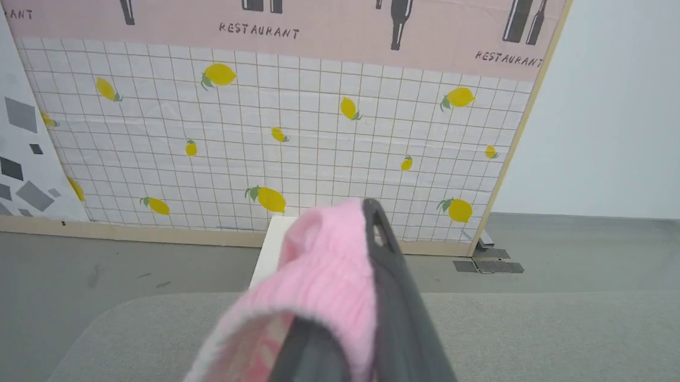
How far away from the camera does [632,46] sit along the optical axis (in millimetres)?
813

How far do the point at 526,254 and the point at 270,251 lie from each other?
916mm

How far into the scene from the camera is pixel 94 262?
2.940 ft

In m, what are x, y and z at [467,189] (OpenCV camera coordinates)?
(0.385, -0.006, 0.875)

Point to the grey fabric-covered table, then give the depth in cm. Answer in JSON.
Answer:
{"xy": [569, 344], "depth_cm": 38.6}

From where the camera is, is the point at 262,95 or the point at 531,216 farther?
the point at 531,216

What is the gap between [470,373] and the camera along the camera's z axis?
1.134 ft

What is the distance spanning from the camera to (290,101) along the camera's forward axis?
2.387 ft

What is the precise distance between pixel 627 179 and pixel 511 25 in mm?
912

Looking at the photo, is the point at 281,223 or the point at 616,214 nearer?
the point at 281,223

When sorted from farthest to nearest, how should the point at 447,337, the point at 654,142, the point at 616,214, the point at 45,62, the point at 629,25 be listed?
the point at 616,214 → the point at 654,142 → the point at 629,25 → the point at 45,62 → the point at 447,337

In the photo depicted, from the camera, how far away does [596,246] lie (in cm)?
111.2

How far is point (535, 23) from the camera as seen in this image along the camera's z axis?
0.643 metres

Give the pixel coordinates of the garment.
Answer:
(320,265)

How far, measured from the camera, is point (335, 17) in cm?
63.1

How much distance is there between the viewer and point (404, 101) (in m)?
0.733

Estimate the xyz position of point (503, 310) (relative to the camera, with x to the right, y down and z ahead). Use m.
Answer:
(0.248, 0.181, 0.436)

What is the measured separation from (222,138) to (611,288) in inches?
51.93

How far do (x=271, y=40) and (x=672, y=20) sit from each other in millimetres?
1154
